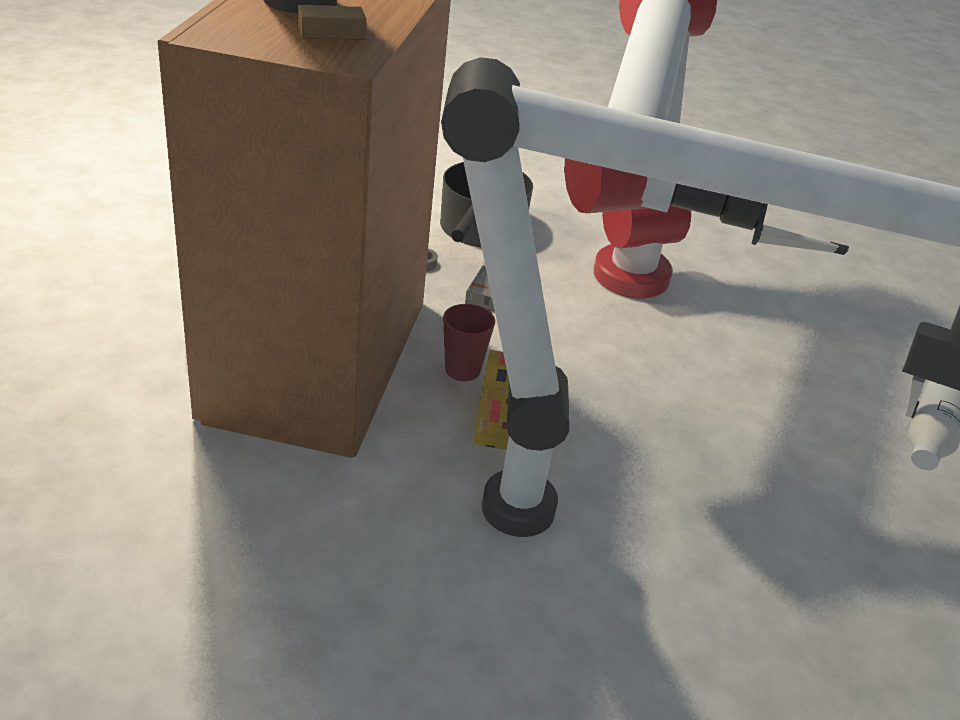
Question: Which is closer to where the photo was taken from, the box at <332, 22> or pixel <469, 292>?
Answer: box at <332, 22>

Question: depth from camera for the bottle at <935, 426>
(in m)
Answer: 1.13

Question: depth of pixel <187, 343>
(in m)
Answer: 1.28

Question: In this picture, how far from the camera is pixel <618, 266> in m?
Answer: 1.75

Question: Estimate the depth separation of the cup at <463, 345> relative to pixel <278, 685>. (in m)
Answer: 0.39

Question: how much further back is pixel <518, 74> compared to pixel <344, 425>
(in m)
Answer: 1.21

Question: How much distance separates the camera from pixel <648, 227> in m?
Answer: 1.66

Question: Distance between the bottle at <935, 426> and pixel <344, 425> please
(in m)
Answer: 0.73

